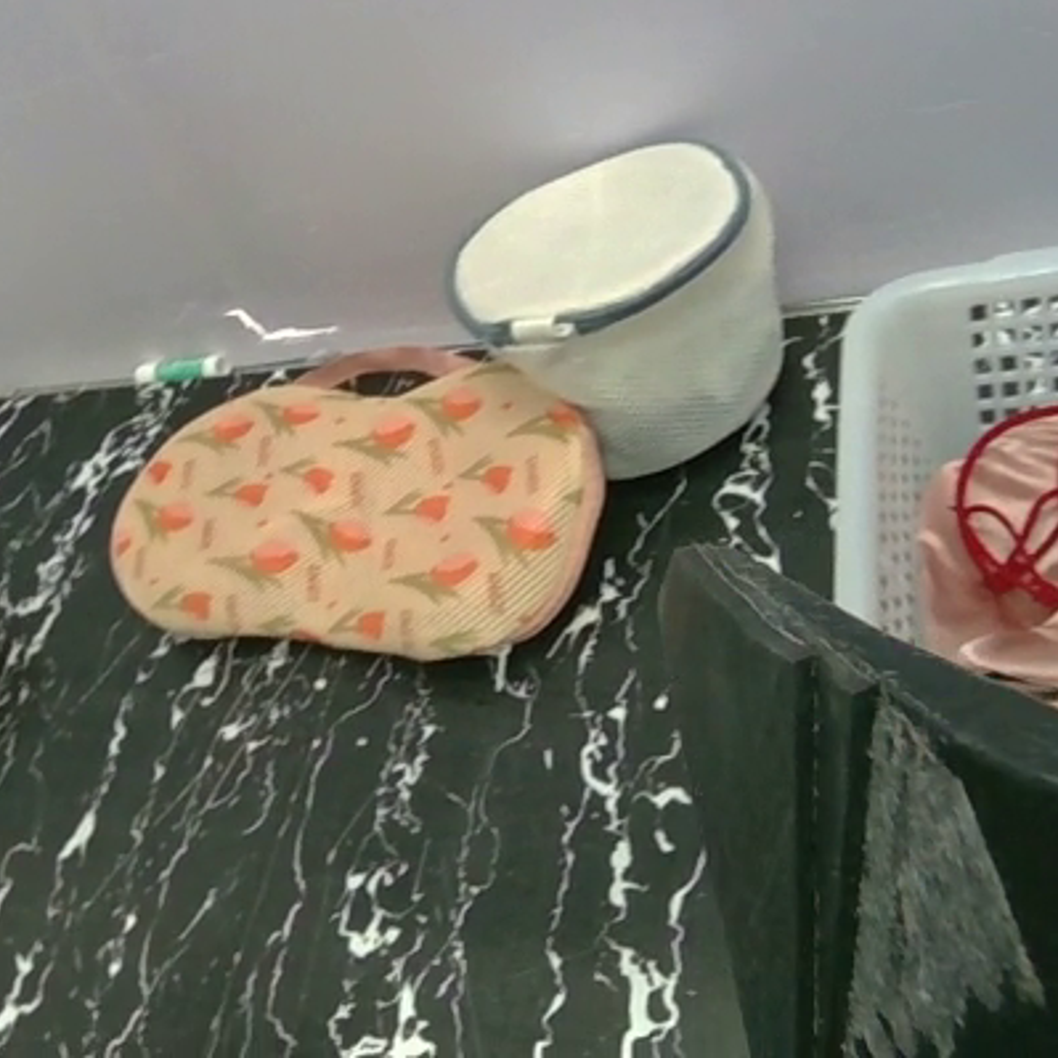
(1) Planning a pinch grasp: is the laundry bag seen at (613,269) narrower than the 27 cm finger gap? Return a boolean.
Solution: true
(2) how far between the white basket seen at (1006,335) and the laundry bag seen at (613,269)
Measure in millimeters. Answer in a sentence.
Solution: The Euclidean distance from the white basket seen at (1006,335) to the laundry bag seen at (613,269) measures 178 mm.
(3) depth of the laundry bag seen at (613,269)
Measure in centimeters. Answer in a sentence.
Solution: Along the camera's viewing axis, the laundry bag seen at (613,269) is 56.8 cm out.
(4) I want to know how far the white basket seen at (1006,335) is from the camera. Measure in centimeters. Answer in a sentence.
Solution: The distance from the camera to the white basket seen at (1006,335) is 50.7 cm.
